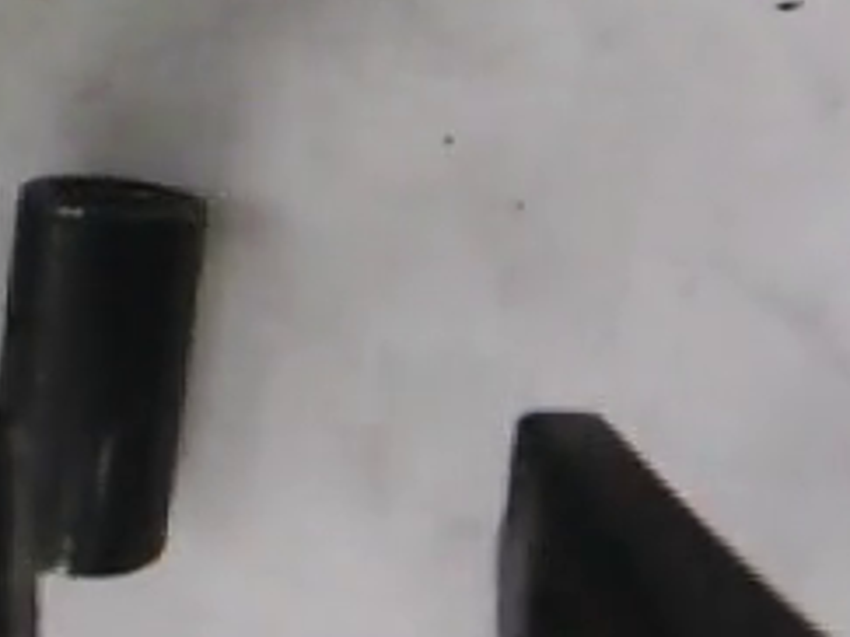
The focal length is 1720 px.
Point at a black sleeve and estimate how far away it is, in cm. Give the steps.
Location: (92, 372)
Opposite edges: (72, 576), (116, 179)
Size in pixels = sqrt((116 - 72)^2 + (576 - 179)^2) = 399 px
Physical size ≈ 3.6 cm
Distance from the camera = focal length * physical size / size in pixels = 1720 * 3.6 / 399 = 15.5 cm
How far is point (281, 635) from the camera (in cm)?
17.3
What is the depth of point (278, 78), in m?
0.167
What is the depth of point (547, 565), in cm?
10.3
